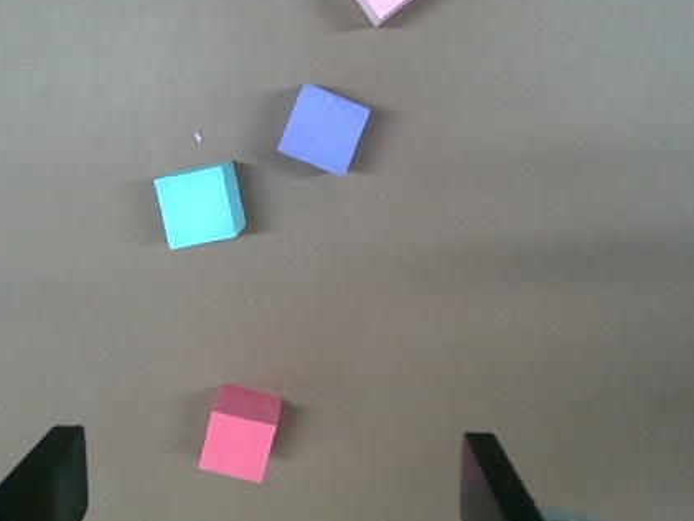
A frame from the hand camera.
pixel 343,144 z distance from camera:
0.522 m.
distance from camera to pixel 96,107:
0.565 m.
camera-to-pixel 520,259 distance:
0.614 m.
distance camera to pixel 234,345:
0.626 m.
pixel 15,460 range from camera:
0.650 m.
pixel 257,361 depth (from camera):
0.631 m.
distance from camera to pixel 506,348:
0.636 m.
